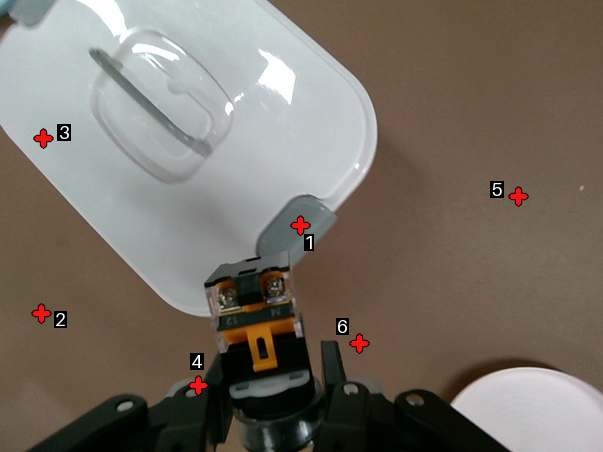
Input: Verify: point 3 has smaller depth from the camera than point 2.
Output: Yes
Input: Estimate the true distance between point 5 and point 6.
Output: 9.4 inches
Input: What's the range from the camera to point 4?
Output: 4.7 inches
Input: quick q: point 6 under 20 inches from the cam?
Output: Yes
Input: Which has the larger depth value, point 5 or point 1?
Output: Point 5
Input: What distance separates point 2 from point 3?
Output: 11.9 inches
